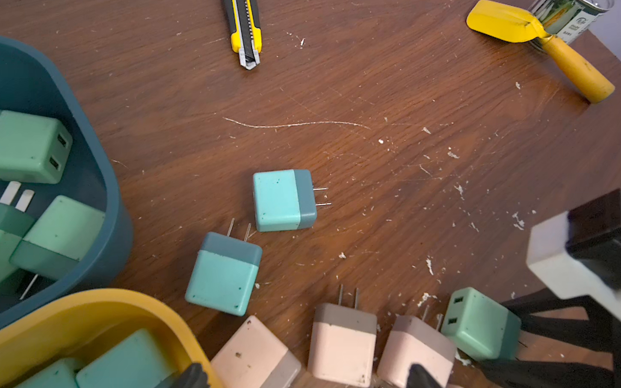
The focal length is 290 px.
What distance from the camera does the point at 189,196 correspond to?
226mm

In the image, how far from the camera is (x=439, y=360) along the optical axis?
19.8 cm

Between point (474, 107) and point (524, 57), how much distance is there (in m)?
0.138

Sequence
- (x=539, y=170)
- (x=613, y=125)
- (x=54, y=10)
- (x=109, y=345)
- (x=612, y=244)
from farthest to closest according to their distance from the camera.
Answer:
(x=613, y=125) > (x=539, y=170) > (x=54, y=10) > (x=109, y=345) > (x=612, y=244)

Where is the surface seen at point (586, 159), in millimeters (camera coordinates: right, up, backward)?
(332, 39, -358)

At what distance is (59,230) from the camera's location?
17.1 cm

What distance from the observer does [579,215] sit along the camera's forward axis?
14.7cm

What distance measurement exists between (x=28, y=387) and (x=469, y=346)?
273 millimetres

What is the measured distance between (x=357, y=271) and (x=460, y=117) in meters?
0.215

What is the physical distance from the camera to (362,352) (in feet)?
0.618

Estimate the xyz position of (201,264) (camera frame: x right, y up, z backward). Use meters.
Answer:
(-0.071, -0.044, -0.185)

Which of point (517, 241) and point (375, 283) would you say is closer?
point (375, 283)

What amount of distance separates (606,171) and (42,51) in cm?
60.3

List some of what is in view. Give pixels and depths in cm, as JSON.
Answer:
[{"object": "dark teal bin", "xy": [25, 61], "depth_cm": 17.5}, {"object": "pink plugs", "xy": [342, 344], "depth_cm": 18.6}]

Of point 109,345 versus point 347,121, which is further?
point 347,121

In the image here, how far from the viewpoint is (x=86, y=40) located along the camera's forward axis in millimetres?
259

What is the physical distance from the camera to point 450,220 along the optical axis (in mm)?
277

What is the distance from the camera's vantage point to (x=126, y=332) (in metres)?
0.173
